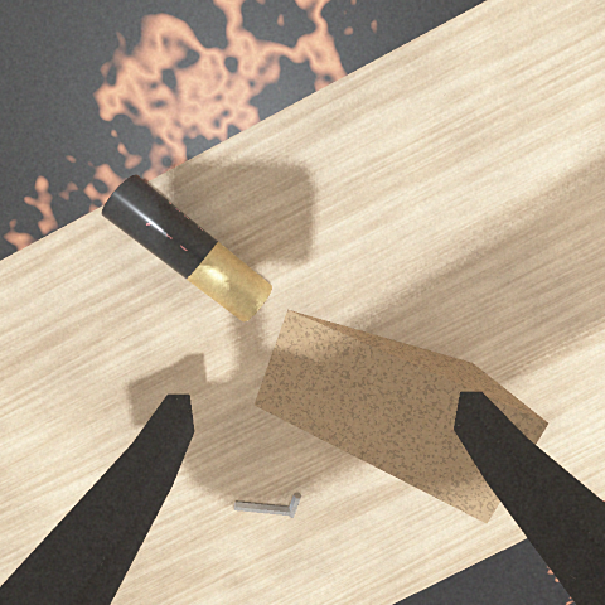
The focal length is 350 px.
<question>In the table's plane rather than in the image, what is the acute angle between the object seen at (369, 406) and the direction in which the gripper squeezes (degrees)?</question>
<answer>20 degrees</answer>
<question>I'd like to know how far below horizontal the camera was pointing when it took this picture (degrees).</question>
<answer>70 degrees</answer>
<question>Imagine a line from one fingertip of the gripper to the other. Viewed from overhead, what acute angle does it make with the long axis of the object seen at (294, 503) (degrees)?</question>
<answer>16 degrees</answer>
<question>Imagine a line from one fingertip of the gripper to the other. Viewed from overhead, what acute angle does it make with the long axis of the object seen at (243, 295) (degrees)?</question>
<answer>43 degrees</answer>
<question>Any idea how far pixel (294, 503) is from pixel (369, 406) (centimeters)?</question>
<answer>8.6 centimeters</answer>
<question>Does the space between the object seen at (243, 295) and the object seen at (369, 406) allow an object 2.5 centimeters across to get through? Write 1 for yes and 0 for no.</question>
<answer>0</answer>
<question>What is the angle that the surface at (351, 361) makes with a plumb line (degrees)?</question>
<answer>64 degrees</answer>
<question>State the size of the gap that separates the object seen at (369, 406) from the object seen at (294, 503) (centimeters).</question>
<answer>5.1 centimeters</answer>
